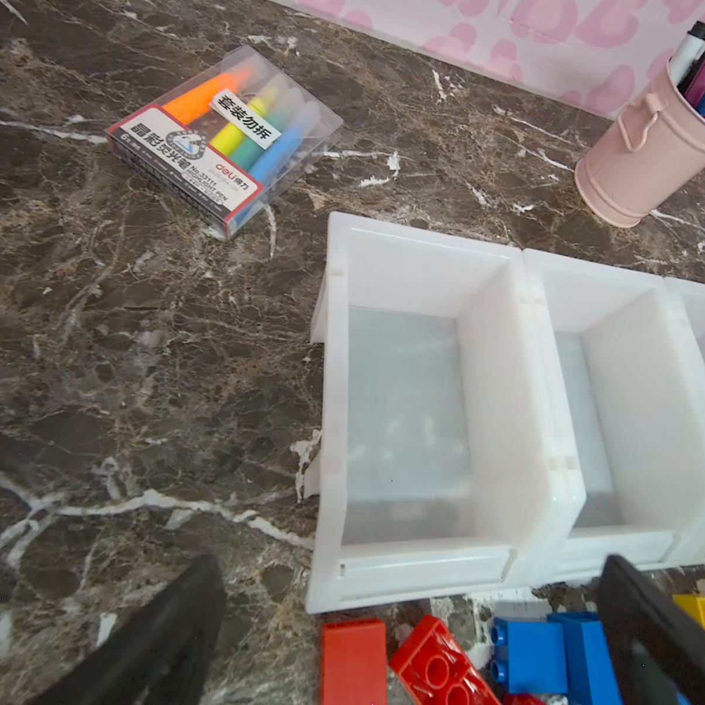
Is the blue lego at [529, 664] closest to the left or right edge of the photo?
Right.

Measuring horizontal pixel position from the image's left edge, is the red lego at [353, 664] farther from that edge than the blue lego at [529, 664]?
No.

